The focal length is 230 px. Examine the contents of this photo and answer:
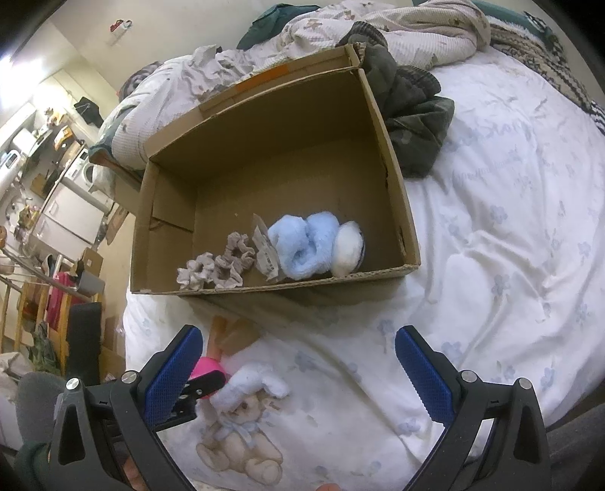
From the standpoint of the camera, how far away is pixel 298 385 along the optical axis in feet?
0.647

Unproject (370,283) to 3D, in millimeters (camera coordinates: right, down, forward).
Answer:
(65, 20, 212)

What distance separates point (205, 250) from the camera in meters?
0.305

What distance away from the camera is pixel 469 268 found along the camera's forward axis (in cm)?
18.1

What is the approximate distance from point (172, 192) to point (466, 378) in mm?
361

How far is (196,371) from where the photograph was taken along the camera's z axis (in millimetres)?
209

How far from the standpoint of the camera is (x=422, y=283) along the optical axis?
0.630 ft

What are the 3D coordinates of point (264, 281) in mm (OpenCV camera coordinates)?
(-39, 22, 254)

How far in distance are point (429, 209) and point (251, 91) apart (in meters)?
0.340

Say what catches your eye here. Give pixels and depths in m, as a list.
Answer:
- dark green garment [411,113]: 0.212 m

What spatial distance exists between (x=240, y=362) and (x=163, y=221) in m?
0.204

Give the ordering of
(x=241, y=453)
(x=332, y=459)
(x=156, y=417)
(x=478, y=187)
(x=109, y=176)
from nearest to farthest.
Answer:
(x=156, y=417), (x=332, y=459), (x=241, y=453), (x=478, y=187), (x=109, y=176)

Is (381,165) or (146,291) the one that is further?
(381,165)

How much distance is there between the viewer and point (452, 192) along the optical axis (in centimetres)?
21.6

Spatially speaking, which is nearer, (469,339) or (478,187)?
(469,339)

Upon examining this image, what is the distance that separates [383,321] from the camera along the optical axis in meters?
0.193

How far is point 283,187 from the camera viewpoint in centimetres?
27.6

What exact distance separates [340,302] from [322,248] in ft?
0.205
